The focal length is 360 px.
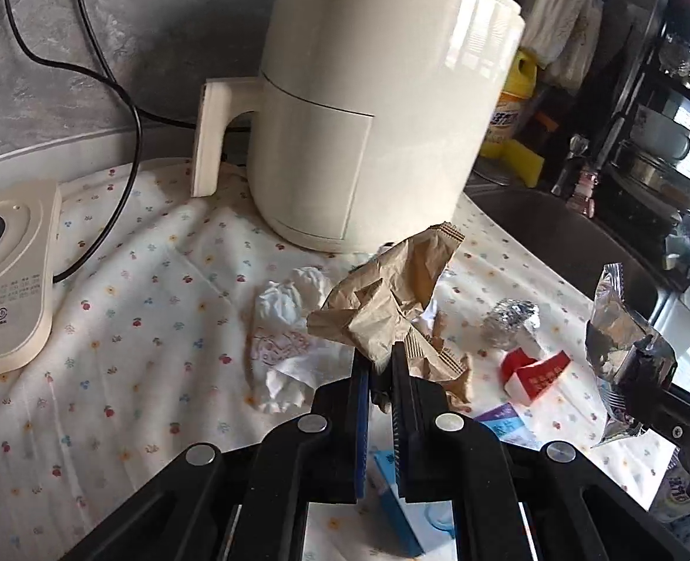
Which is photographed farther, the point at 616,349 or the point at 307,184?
the point at 307,184

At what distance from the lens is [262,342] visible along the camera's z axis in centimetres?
22.9

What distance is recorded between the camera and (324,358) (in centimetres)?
21.9

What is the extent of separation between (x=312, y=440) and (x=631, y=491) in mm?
286

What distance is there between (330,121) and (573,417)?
0.966 ft

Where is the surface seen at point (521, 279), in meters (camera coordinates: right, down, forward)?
(0.181, 0.001, 0.342)

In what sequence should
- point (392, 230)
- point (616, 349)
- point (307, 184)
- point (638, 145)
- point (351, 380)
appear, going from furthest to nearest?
point (638, 145), point (392, 230), point (307, 184), point (616, 349), point (351, 380)

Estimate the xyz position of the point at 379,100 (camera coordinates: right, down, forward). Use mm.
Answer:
(21, -121, 223)

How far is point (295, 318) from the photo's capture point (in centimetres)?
24.1

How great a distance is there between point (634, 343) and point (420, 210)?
218mm

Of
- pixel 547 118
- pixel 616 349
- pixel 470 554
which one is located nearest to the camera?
pixel 470 554

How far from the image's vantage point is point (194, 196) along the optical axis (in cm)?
31.1

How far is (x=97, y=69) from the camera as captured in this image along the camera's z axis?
0.273 m

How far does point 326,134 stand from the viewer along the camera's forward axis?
24.0cm

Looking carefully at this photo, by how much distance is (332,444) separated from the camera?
7.8cm

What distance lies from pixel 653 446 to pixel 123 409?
41.7 cm

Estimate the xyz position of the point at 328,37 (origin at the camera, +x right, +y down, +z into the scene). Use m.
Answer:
(-0.014, -0.157, 0.197)

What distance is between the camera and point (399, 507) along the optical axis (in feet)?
0.515

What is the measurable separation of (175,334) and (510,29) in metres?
0.339

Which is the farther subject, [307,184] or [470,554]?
[307,184]

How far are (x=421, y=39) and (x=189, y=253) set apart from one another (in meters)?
0.243

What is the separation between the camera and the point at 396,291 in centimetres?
16.4

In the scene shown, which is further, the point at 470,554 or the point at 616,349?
the point at 616,349
